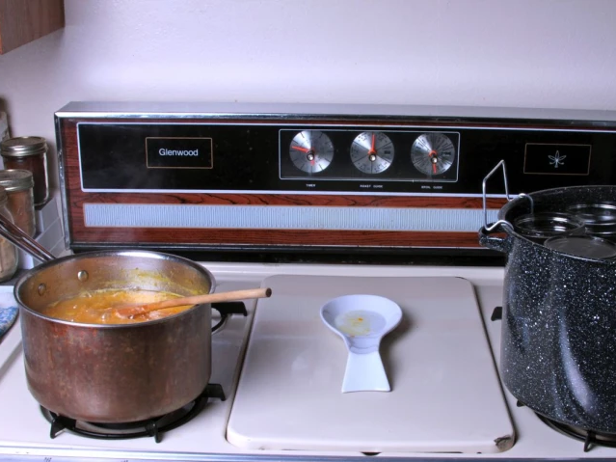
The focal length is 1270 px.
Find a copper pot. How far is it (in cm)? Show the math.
Position in the image: (115, 349)
Edge pixels: (22, 336), (209, 341)
Apparent size = √((209 − 22)² + (341 − 336)²) = 187 px
Real size ≈ 20.5 cm
Depth = focal length × real size / apparent size = 1270 × 20.5 / 187 = 139.2 cm
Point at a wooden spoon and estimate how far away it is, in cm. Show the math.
Position in the image: (191, 302)
Edge pixels: (108, 312), (270, 290)
Apparent size = √((270 − 108)² + (312 − 290)²) = 163 px
Real size ≈ 18.3 cm
Depth = focal length × real size / apparent size = 1270 × 18.3 / 163 = 142.6 cm
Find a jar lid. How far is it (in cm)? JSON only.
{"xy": [586, 247], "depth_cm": 146.1}
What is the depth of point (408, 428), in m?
1.44
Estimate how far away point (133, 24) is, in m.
1.84
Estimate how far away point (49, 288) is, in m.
1.54
